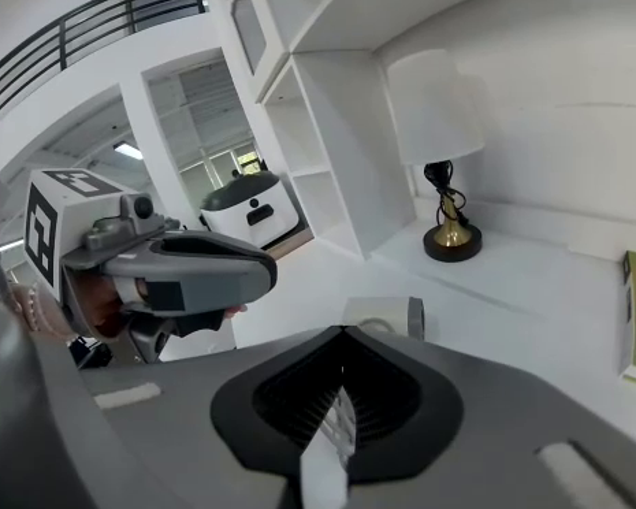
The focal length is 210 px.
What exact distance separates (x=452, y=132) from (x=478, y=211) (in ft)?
0.818

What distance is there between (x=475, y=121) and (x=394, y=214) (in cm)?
31.6

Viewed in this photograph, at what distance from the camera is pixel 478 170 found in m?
0.343

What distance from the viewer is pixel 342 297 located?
17.36 inches

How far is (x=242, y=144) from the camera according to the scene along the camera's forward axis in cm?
368.7

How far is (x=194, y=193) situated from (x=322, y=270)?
4037 mm

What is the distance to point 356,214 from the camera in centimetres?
46.8

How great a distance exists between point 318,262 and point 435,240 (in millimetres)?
334

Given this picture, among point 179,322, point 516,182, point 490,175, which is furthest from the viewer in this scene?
point 490,175

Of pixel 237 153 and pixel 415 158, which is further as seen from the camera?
pixel 237 153

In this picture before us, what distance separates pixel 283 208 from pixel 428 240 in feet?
3.223

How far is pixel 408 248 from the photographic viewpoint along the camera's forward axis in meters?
0.468

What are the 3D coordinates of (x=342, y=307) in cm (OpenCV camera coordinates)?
(4.8, 10.8, 41.7)

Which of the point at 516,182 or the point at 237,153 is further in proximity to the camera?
the point at 237,153

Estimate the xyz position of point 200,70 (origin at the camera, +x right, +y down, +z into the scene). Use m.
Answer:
(-1.543, -2.149, 1.808)

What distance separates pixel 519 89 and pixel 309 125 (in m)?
0.589

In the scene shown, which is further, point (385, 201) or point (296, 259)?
point (296, 259)

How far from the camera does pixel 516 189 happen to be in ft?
0.948

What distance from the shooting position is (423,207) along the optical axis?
1.712 feet

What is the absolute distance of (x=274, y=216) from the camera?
1225 mm

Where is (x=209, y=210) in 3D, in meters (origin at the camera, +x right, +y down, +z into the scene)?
(-0.629, -0.242, 1.132)

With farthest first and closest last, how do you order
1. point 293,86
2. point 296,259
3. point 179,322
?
point 296,259 > point 293,86 > point 179,322

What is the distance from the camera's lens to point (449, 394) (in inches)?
1.82
